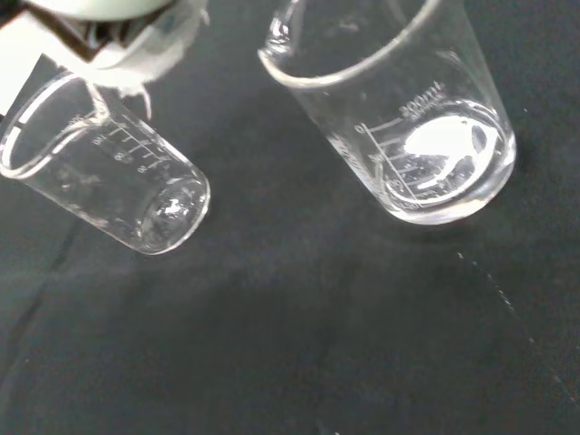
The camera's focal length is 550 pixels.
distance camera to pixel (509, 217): 0.221 metres
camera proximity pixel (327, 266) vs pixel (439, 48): pixel (439, 48)
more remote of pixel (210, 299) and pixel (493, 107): pixel (210, 299)
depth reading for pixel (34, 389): 0.330 metres
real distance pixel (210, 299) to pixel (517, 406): 0.157 metres
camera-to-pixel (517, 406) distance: 0.184 metres
